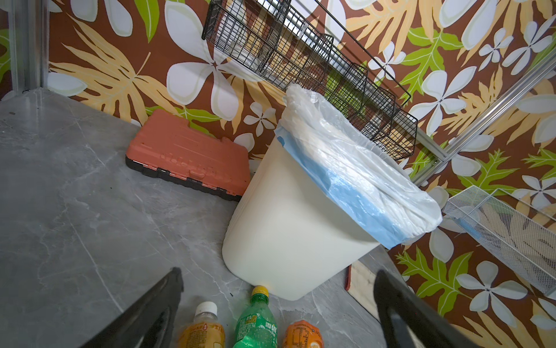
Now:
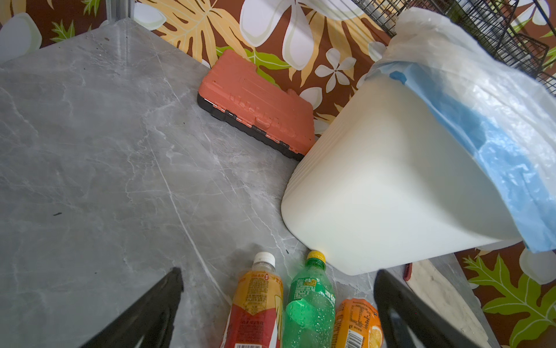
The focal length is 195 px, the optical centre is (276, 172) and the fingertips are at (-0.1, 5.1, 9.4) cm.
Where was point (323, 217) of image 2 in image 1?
[256, 256]
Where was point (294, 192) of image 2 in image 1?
[231, 235]
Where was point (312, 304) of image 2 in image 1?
[253, 340]
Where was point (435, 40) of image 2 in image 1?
[295, 118]
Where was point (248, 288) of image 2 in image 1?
[186, 344]
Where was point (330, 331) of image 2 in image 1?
out of view
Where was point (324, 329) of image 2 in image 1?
out of view
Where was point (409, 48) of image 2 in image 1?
[286, 121]
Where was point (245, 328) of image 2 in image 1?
out of view
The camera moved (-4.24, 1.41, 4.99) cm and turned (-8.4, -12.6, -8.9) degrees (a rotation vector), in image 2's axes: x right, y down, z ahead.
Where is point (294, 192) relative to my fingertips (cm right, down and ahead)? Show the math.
Match in image 1: (231, 235)
Lens distortion: small
Corrected for the turn = (231, 235) rotated by (8.4, 12.6, 8.9) degrees = (269, 199)
Shift in x = 269 - 294 = -25 px
Pixels from centre = 269 - 276 = -7 px
Depth = (focal length · move right - pixels from centre · move ahead) / shift = (195 · (-4.24) - (-7) · 4.99) / (-25) = (-826.8 - (-34.93)) / (-25) = -791.87 / (-25) = 31.7 cm
Right of the camera ≈ 2.9 cm
Down from the camera ≈ 3.0 cm
From the fingertips = (right, down, depth) - fingertips = (2.9, 3.0, 31.7) - (-0.1, 5.1, 9.4) = (3.0, -2.1, 22.3) cm
Between the fingers? no
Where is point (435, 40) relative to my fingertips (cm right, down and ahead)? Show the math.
Match in image 1: (295, 118)
Lens distortion: small
Corrected for the turn = (295, 118) rotated by (8.4, 12.6, 8.9) degrees = (354, 89)
Shift in x = 354 - 435 = -81 px
Pixels from centre = 354 - 276 = 78 px
Depth = (focal length · move right - pixels from centre · move ahead) / shift = (195 · (-4.24) - 78 · 4.99) / (-81) = (-826.8 - 389.22) / (-81) = -1216.02 / (-81) = 15.0 cm
Right of the camera ≈ 12.2 cm
Down from the camera ≈ -9.4 cm
From the fingertips = (right, down, depth) - fingertips = (12.2, -9.4, 15.0) - (-0.1, 5.1, 9.4) = (12.3, -14.5, 5.6) cm
Between the fingers? no
